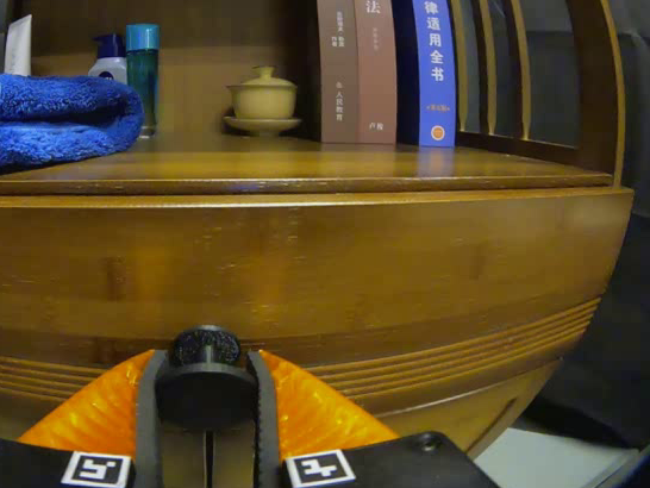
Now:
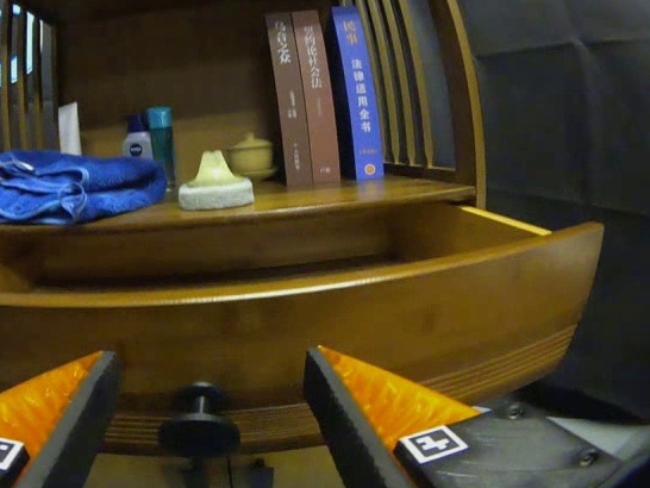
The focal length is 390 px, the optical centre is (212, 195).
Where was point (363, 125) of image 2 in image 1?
[434, 71]
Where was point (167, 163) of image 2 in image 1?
[146, 100]
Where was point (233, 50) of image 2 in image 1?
out of view
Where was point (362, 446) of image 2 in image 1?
on the gripper
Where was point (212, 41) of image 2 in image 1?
out of view
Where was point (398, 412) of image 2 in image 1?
on the gripper
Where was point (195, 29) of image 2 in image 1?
out of view
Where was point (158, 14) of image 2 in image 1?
out of view
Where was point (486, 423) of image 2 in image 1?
on the gripper
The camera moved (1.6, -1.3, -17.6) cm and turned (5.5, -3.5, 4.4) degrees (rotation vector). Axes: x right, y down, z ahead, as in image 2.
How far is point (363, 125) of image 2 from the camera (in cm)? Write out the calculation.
Match in image 1: (434, 71)
Lens distortion: too large to triangulate
Depth by eye: about 47.1 cm
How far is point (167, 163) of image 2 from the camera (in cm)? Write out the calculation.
Match in image 1: (146, 100)
Lens distortion: too large to triangulate
Depth by eye: about 60.4 cm
